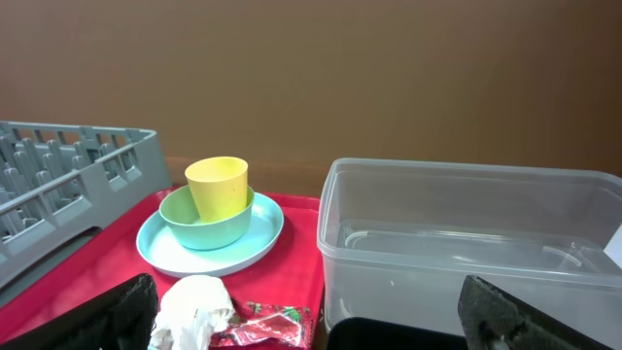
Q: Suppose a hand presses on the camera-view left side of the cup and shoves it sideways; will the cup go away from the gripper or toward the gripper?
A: toward the gripper
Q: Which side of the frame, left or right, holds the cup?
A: left
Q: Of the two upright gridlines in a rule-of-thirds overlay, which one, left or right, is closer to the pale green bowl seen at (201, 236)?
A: left
